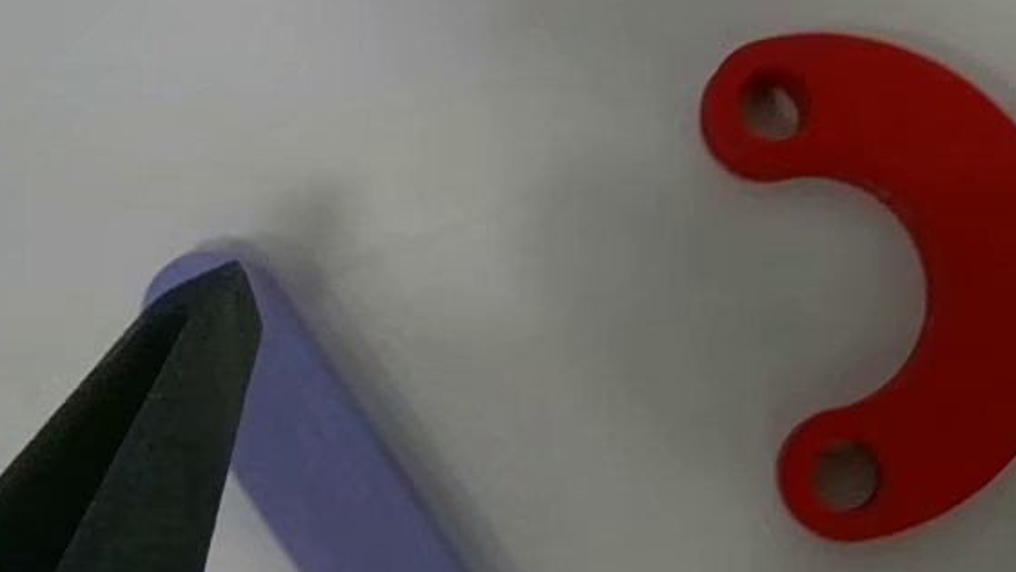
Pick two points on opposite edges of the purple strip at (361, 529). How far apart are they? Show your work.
Actual span: about 1.9 cm
Edge pixels: (299, 571), (416, 493)
Span in the image = sqrt((416 - 299)^2 + (571 - 493)^2) = 141 px
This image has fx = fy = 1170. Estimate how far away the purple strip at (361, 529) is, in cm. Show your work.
Distance = focal length * actual span / span in the image = 1170 * 1.9 / 141 = 15.8 cm
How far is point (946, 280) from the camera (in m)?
0.16
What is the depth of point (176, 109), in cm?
16.8
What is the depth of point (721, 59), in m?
0.17
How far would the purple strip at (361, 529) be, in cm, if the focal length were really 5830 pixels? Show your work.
Distance = focal length * actual span / span in the image = 5830 * 1.9 / 141 = 78.6 cm
